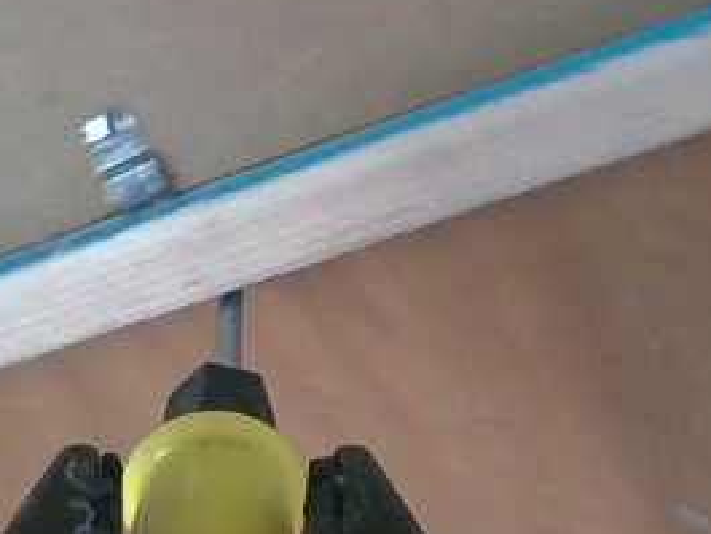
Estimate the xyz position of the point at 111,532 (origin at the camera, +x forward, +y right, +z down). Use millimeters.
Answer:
(74, -17, 18)

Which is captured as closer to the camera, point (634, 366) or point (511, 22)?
point (511, 22)

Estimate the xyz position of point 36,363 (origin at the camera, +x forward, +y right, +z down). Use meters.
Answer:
(0.179, -0.055, 0.017)

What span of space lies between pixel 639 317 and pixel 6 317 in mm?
105

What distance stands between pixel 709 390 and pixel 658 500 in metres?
0.02

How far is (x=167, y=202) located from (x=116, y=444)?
4.5 centimetres

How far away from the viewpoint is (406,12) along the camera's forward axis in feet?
0.53

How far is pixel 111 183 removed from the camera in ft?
0.55

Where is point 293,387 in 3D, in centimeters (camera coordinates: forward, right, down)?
(18.3, -1.1, 2.0)

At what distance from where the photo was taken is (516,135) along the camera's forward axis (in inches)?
6.65

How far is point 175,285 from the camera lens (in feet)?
0.57

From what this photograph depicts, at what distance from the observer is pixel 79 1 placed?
15.7cm

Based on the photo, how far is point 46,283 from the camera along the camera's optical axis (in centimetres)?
17.2

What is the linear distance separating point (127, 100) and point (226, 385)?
73 mm

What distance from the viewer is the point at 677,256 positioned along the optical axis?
0.18 m

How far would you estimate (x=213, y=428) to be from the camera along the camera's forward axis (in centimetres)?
9.3

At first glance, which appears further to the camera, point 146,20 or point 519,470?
point 519,470

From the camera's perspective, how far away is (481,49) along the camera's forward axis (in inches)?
6.46

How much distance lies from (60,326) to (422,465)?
2.62 inches

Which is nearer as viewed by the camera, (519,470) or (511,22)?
(511,22)

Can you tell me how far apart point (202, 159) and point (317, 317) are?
0.109 feet
